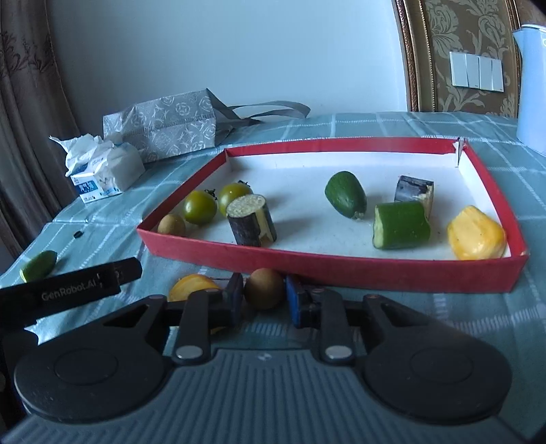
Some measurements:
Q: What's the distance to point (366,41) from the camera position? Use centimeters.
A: The depth is 49.9 cm.
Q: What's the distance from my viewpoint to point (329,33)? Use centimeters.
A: Estimated at 51.5 cm.
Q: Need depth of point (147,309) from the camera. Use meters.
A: 0.078 m, roughly.
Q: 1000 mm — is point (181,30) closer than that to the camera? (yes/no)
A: yes
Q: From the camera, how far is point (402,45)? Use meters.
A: I'd say 0.412 m.
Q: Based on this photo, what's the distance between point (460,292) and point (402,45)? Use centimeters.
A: Estimated: 55.6 cm.
